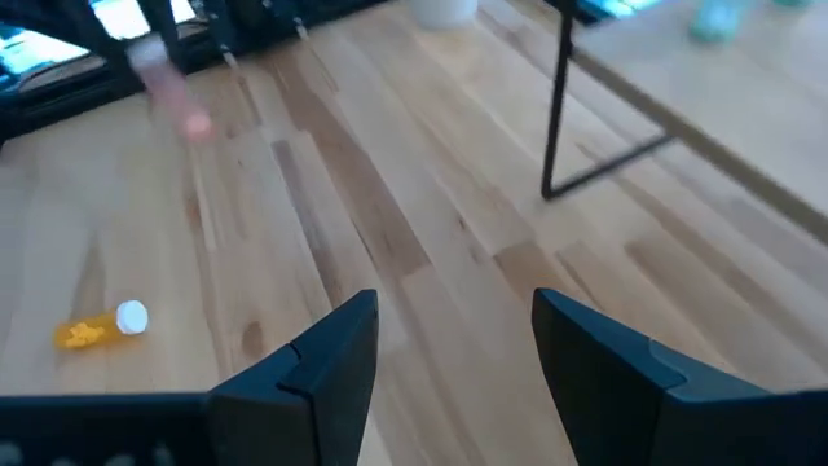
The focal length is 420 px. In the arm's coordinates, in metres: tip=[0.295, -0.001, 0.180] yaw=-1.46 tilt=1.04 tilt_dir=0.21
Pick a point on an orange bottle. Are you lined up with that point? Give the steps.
Orange bottle: at (122, 322)
Spot straight below the gripper: (489, 454)
Gap right in the picture ≈ -0.275 m
Gap up in the picture ≈ 0.093 m
Picture right, in the arm's axes = (cos(yaw), sin(yaw)) = (cos(-1.46), sin(-1.46)) = (0.111, -0.994)
Picture up, in the arm's axes = (-sin(yaw), cos(yaw)) = (0.994, 0.111)
Move = gap right * picture right + gap up * picture up = -0.275 * (0.111, -0.994) + 0.093 * (0.994, 0.111) = (0.062, 0.284) m
New position = tip + move = (0.295, -0.001) + (0.062, 0.284) = (0.357, 0.283) m
Distance to move = sqrt(0.062^2 + 0.284^2) = 0.291 m
Lined up (within 0.02 m)? 0.291 >= 0.02, so no
